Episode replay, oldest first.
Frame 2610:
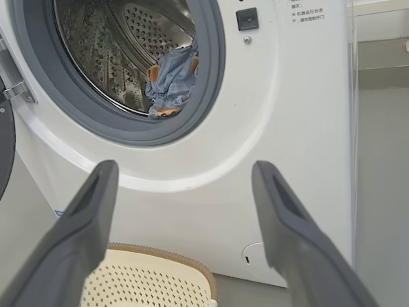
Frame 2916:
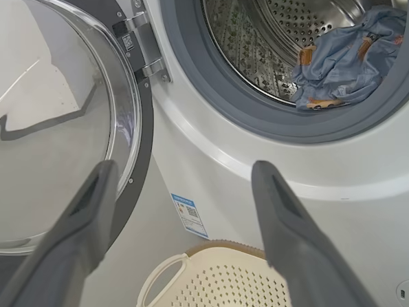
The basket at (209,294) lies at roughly 22 in from the camera.
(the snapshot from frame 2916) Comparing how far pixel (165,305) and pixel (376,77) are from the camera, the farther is pixel (165,305).
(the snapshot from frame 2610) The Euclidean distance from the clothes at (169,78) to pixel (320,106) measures 10 in.
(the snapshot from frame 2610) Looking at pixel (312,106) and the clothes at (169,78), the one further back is the clothes at (169,78).
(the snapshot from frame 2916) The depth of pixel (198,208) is 25 in.
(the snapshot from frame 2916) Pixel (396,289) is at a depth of 18 in.
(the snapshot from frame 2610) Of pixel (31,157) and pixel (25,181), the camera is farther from pixel (25,181).
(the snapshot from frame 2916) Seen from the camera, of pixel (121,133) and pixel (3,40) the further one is pixel (121,133).
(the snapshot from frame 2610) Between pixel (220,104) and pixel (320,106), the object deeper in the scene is pixel (220,104).
